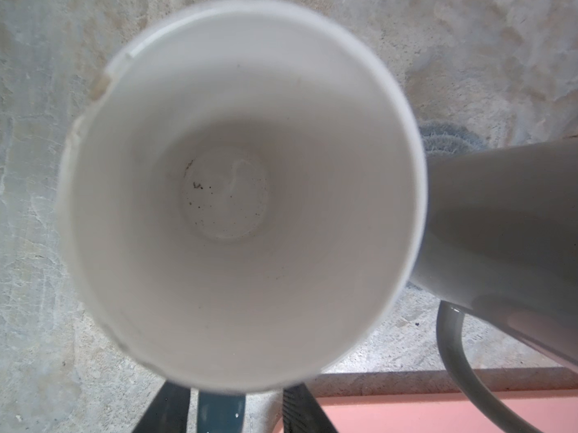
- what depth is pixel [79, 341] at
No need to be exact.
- 15 centimetres
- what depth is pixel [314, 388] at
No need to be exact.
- 20 centimetres
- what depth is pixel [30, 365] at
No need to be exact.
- 14 centimetres
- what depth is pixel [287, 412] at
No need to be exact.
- 8 centimetres
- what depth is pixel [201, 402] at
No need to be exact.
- 8 centimetres
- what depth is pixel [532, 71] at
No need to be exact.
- 22 centimetres
